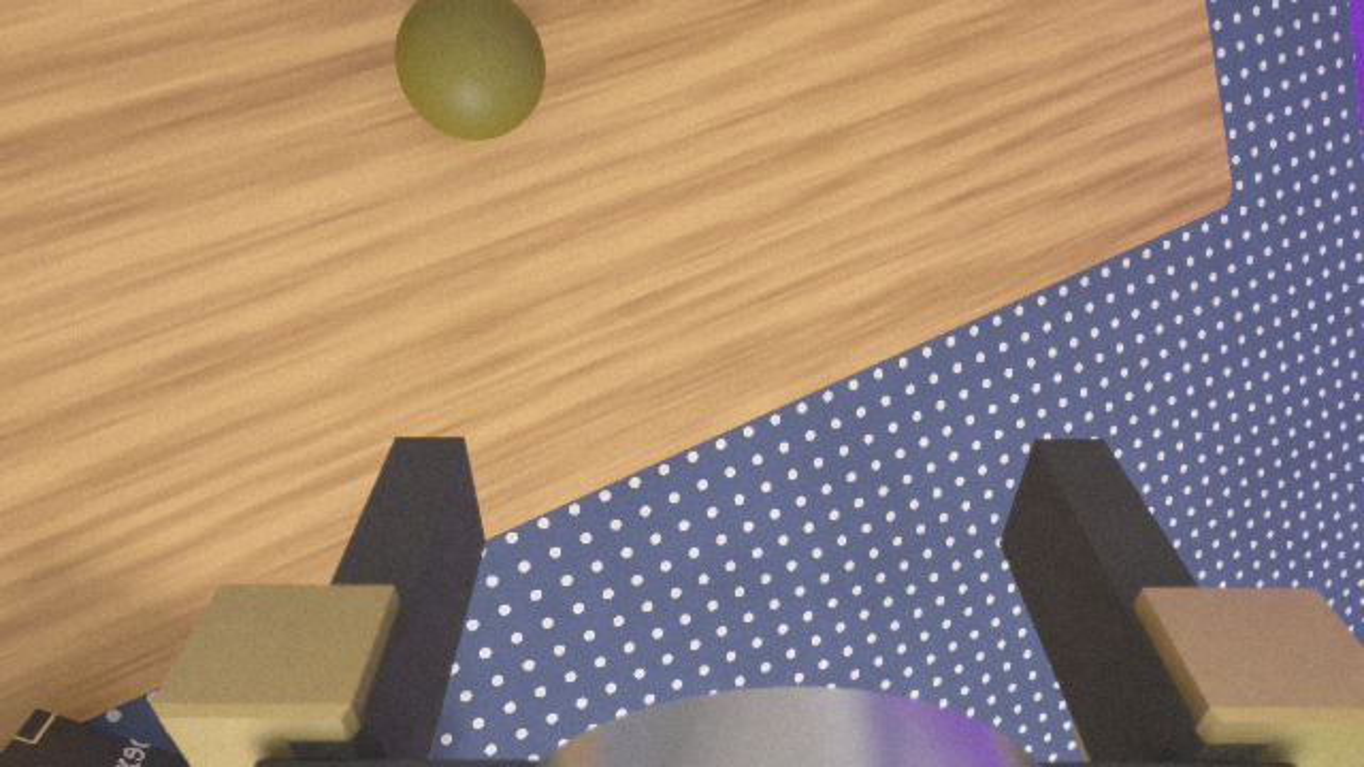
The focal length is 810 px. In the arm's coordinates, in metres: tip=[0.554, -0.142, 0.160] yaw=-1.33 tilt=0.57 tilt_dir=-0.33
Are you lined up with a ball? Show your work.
Ball: at (469, 64)
Going straight down, the gripper lands at: (557, 359)
Offset right in the picture ~ -0.030 m
Offset up in the picture ~ 0.087 m
Picture right, in the arm's axes = (cos(yaw), sin(yaw)) = (cos(-1.33), sin(-1.33)) = (0.238, -0.971)
Picture up, in the arm's axes = (-sin(yaw), cos(yaw)) = (0.971, 0.238)
Move = offset right * picture right + offset up * picture up = -0.030 * (0.238, -0.971) + 0.087 * (0.971, 0.238) = (0.077, 0.050) m
Target = tip + move = (0.554, -0.142) + (0.077, 0.050) = (0.631, -0.092) m
Length of the move = sqrt(0.077**2 + 0.050**2) = 0.092 m
Lined up (within 0.02 m)? 0.092 >= 0.02, so no
